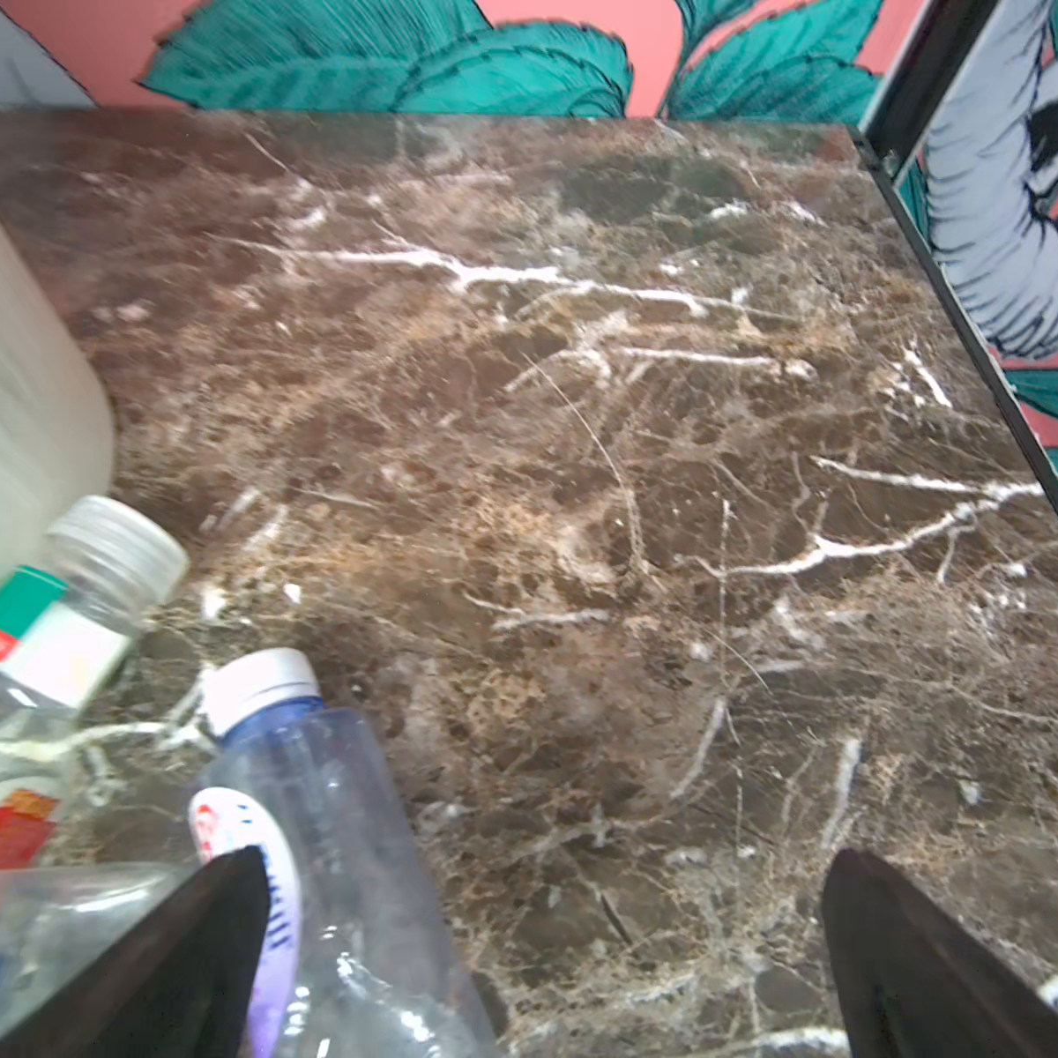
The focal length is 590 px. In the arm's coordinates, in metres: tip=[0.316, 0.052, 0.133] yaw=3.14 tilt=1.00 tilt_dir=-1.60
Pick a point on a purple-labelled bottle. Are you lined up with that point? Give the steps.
Purple-labelled bottle: pixel (325, 778)
Spot straight below the gripper: (518, 906)
Gap right in the image ≈ -0.055 m
Gap up in the image ≈ 0.028 m
Image right, in the arm's axes = (cos(yaw), sin(yaw)) = (cos(3.14), sin(3.14)) = (-1.000, 0.002)
Image up, in the arm's axes = (-sin(yaw), cos(yaw)) = (-0.002, -1.000)
Move = gap right × image right + gap up × image up = -0.055 × (-1.000, 0.002) + 0.028 × (-0.002, -1.000) = (0.055, -0.028) m
New position = tip + move = (0.316, 0.052) + (0.055, -0.028) = (0.371, 0.024) m
Length of the move = √(0.055² + (-0.028)²) = 0.062 m
Lined up (within 0.02 m)? 0.062 ≥ 0.02, so no
